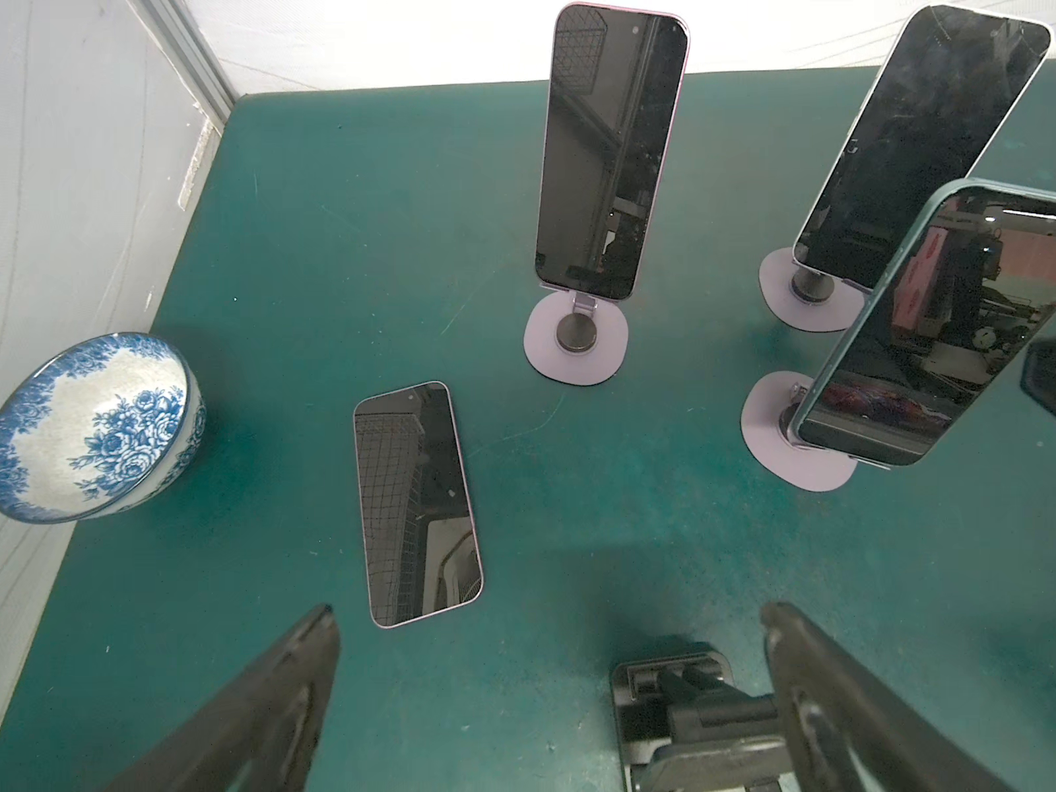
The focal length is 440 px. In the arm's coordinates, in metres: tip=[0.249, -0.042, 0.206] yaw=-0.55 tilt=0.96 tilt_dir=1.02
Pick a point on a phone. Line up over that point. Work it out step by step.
Phone: at (999, 251)
Going straight down, the gripper lands at: (552, 632)
Gap right in the image ≈ 0.192 m
Gap up in the image ≈ 0.133 m
Image right, in the arm's axes = (cos(yaw), sin(yaw)) = (cos(-0.55), sin(-0.55)) = (0.853, -0.523)
Image up, in the arm's axes = (-sin(yaw), cos(yaw)) = (0.523, 0.853)
Move = gap right * image right + gap up * image up = 0.192 * (0.853, -0.523) + 0.133 * (0.523, 0.853) = (0.233, 0.013) m
Goal = tip + move = (0.249, -0.042) + (0.233, 0.013) = (0.482, -0.029) m
Length of the move = sqrt(0.233^2 + 0.013^2) = 0.233 m
Lined up before moving (within 0.02 m)? 0.233 >= 0.02, so no
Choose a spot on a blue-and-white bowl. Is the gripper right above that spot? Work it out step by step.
Blue-and-white bowl: at (97, 430)
Going straight down, the gripper lands at: (552, 632)
Gap right in the image ≈ -0.321 m
Gap up in the image ≈ 0.120 m
Image right, in the arm's axes = (cos(yaw), sin(yaw)) = (cos(-0.55), sin(-0.55)) = (0.853, -0.523)
Image up, in the arm's axes = (-sin(yaw), cos(yaw)) = (0.523, 0.853)
Move = gap right * image right + gap up * image up = -0.321 * (0.853, -0.523) + 0.120 * (0.523, 0.853) = (-0.211, 0.270) m
Goal = tip + move = (0.249, -0.042) + (-0.211, 0.270) = (0.038, 0.228) m
Length of the move = sqrt((-0.211)^2 + 0.270^2) = 0.343 m
Lined up (within 0.02 m)? 0.343 >= 0.02, so no
